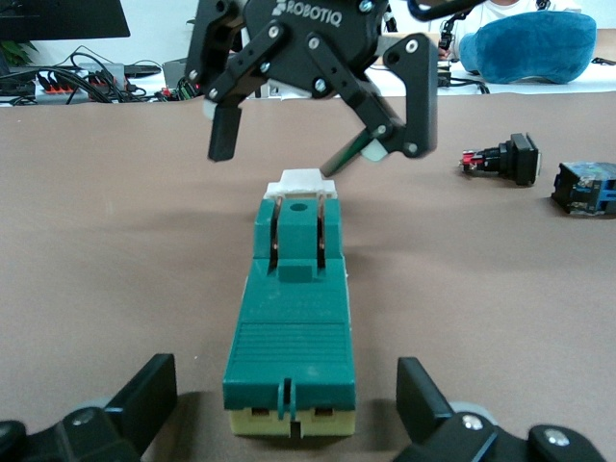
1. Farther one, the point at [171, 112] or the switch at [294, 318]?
The point at [171, 112].
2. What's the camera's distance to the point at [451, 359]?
16.3 centimeters.
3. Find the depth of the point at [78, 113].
61.8 centimeters.
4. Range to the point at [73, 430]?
10.0 centimeters.
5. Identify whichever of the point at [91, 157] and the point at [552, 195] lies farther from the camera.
The point at [91, 157].
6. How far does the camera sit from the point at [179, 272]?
22.3 centimeters.
